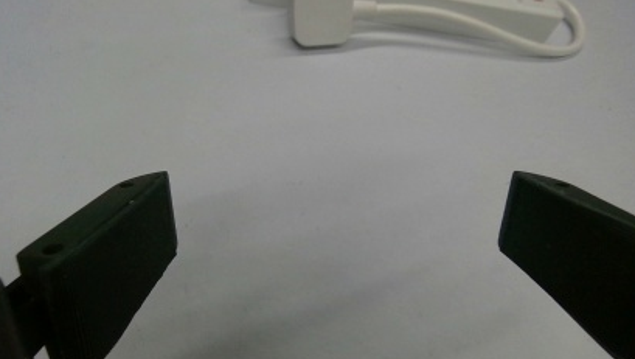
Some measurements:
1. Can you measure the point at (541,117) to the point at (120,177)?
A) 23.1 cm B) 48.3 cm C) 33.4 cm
A)
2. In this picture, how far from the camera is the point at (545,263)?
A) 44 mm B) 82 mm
B)
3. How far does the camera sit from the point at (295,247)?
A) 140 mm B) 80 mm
A)
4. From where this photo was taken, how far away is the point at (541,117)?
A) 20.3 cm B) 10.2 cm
A)
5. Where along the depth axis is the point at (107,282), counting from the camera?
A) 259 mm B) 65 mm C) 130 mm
B)
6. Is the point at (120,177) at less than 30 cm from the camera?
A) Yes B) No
A)
